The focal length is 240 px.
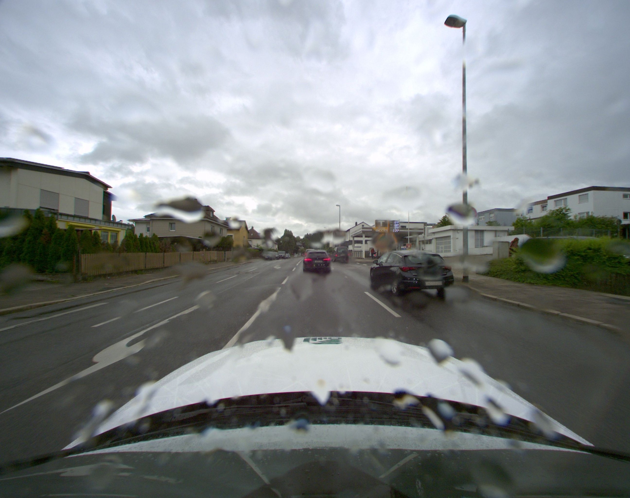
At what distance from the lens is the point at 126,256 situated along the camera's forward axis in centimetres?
1309

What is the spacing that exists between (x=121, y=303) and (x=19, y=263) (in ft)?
27.7

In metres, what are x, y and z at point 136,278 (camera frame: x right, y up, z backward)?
(-9.43, -1.54, -12.14)

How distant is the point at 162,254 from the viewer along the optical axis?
53.1ft

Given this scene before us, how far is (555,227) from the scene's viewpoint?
31.6 meters

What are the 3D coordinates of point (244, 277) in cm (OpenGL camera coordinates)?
(-432, -168, -1365)

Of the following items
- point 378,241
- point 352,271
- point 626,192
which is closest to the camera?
point 352,271

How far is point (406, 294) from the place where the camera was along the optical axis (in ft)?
22.6

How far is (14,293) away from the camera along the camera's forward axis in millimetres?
7817

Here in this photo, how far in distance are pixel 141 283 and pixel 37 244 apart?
472 centimetres

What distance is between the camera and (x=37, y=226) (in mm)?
10698

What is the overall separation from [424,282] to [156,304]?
24.8 ft

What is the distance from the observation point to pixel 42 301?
23.0ft

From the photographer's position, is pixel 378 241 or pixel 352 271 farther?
pixel 378 241

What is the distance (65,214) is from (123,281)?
425 inches

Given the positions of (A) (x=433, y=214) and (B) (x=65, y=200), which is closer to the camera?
(A) (x=433, y=214)

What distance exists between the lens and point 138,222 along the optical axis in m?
39.3

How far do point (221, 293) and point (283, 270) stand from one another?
9.08 m

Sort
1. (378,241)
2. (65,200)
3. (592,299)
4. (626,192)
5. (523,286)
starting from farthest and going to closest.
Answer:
(378,241), (626,192), (65,200), (523,286), (592,299)

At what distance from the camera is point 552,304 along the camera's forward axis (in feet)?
18.5

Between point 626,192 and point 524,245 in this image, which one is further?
point 626,192

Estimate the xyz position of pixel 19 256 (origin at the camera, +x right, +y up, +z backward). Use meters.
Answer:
(-13.48, -0.39, -10.60)

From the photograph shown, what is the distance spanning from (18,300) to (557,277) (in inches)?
713
